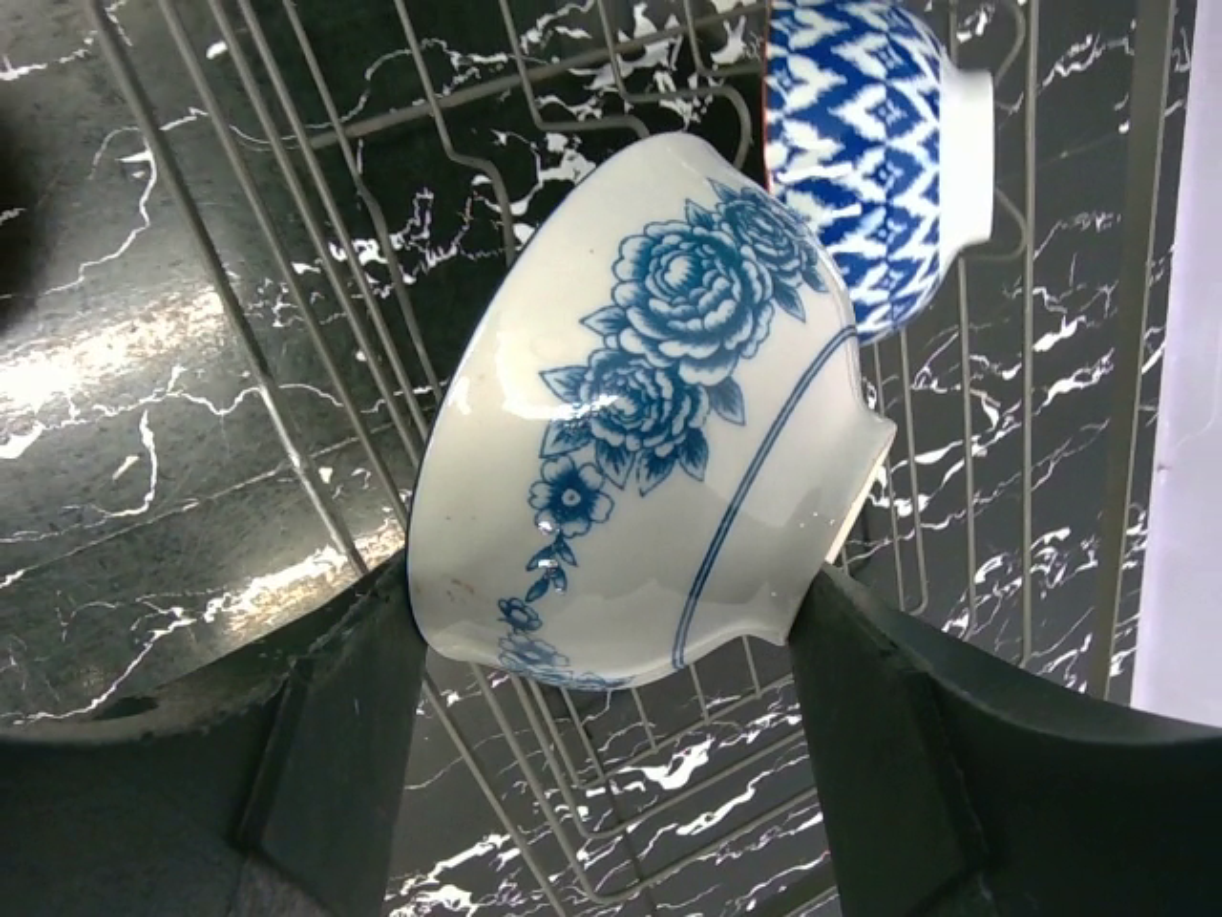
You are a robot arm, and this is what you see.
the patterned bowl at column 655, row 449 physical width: 6.8 centimetres
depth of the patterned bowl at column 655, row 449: 10.8 centimetres
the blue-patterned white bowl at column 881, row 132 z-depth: 19.2 centimetres
